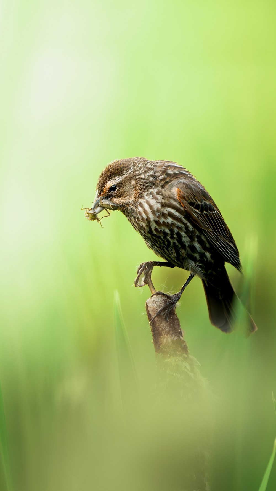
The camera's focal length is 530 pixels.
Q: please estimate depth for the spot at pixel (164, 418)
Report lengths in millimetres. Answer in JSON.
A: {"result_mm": 354}
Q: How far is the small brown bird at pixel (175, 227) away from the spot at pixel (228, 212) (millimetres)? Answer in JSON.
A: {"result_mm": 79}
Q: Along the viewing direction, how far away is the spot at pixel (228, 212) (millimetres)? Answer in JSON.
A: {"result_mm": 461}
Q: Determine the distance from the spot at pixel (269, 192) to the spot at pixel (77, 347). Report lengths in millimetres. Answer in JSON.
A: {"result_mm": 203}
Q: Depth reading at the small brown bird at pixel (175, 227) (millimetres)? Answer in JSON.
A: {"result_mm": 402}
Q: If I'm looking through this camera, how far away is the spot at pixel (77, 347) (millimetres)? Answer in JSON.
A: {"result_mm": 403}
